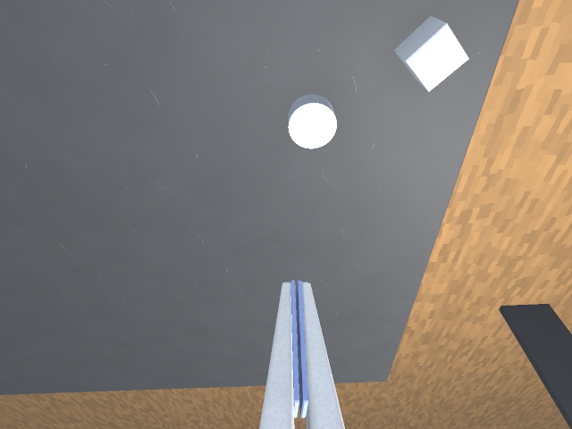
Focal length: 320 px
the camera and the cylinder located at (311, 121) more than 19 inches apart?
no
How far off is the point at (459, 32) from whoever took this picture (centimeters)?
30.6 centimeters
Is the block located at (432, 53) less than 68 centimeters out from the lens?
yes
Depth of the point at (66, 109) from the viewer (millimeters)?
351 millimeters
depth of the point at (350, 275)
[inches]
21.3 inches
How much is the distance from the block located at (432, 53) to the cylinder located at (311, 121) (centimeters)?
12.5 centimeters
